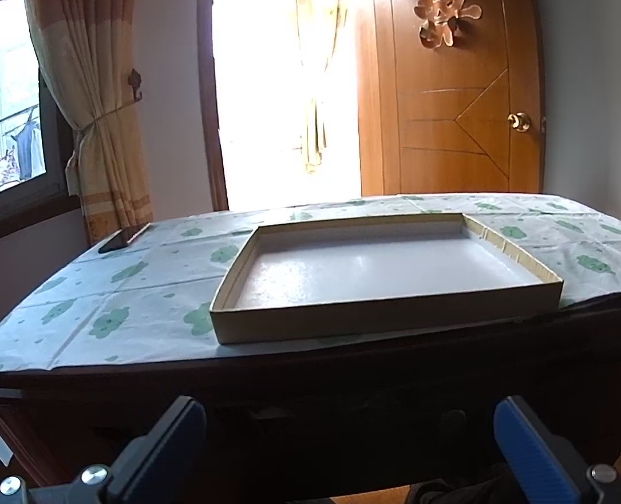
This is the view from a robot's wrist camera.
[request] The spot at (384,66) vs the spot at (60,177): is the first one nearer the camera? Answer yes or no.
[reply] No.
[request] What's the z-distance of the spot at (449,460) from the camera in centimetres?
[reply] Approximately 23.7 centimeters.
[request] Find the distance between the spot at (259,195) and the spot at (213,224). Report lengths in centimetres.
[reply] ~176.0 centimeters
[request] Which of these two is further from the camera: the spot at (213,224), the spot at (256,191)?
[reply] The spot at (256,191), I'd say.
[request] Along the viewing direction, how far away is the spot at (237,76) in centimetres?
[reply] About 202.4 centimeters.
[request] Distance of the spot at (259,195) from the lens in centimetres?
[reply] 228.4 centimeters from the camera.
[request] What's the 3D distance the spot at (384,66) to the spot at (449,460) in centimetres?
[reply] It's about 127.0 centimeters.
